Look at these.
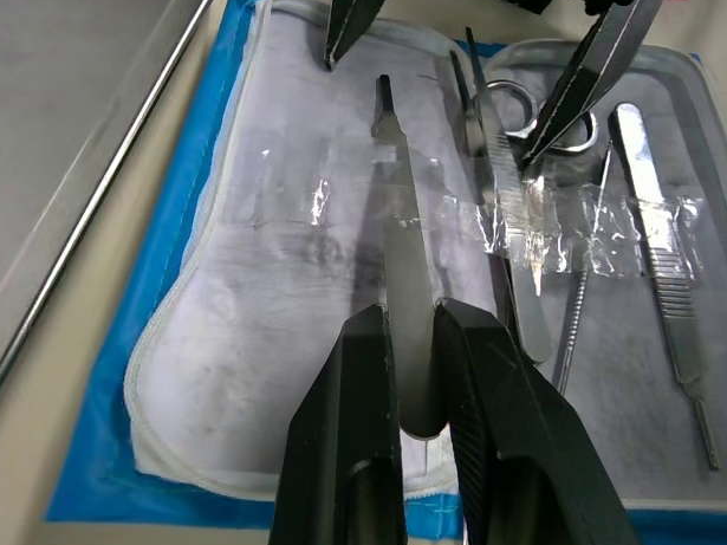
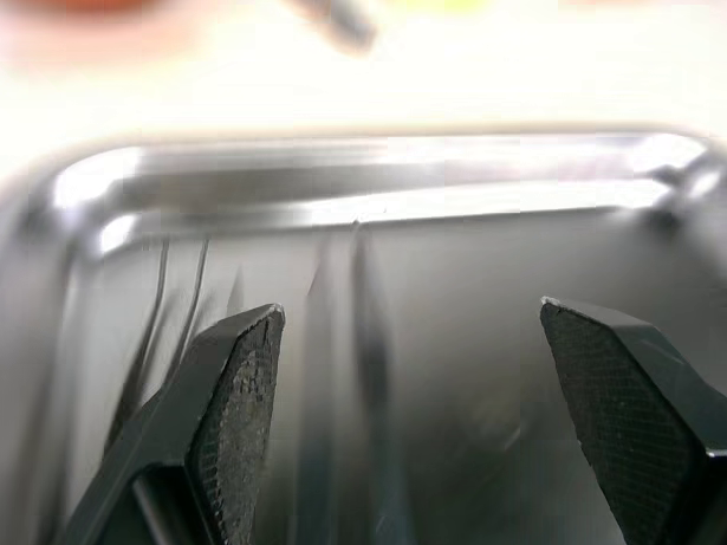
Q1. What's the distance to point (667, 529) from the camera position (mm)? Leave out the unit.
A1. 62

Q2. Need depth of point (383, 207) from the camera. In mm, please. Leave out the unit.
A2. 202

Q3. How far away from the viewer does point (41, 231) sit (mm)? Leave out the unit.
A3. 163

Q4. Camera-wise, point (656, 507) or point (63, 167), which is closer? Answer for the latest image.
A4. point (656, 507)

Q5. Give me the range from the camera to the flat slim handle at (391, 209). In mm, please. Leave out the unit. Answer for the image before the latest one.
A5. 126

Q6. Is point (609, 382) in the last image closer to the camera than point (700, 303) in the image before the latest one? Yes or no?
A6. yes

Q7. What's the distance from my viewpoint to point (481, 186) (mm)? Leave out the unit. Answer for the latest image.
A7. 215

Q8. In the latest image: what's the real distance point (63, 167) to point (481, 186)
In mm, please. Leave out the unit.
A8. 172

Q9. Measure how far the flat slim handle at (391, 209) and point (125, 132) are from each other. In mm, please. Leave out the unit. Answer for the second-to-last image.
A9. 94

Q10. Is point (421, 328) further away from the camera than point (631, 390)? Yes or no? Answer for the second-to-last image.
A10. no

